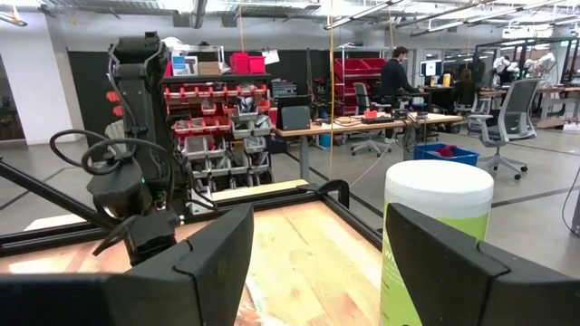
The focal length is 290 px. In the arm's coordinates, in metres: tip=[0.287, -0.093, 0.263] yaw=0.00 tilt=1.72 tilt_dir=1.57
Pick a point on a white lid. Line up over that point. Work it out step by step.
White lid: pixel (440, 178)
Going straight down, the gripper lands: below the image
Error right in the image ≈ 0.141 m
Error up in the image ≈ 0.186 m
Image right, in the arm's axes = (cos(yaw), sin(yaw)) = (cos(0.00), sin(0.00)) = (1.000, 0.000)
Image up, in the arm's axes = (-sin(yaw), cos(yaw)) = (0.000, 1.000)
Move = error right × image right + error up × image up = 0.141 × (1.000, 0.000) + 0.186 × (0.000, 1.000) = (0.141, 0.186) m
Goal = tip + move = (0.287, -0.093) + (0.141, 0.186) = (0.428, 0.093) m
Length of the move = √(0.141² + 0.186²) = 0.233 m
Lined up before moving (within 0.02 m)? 0.233 ≥ 0.02, so no
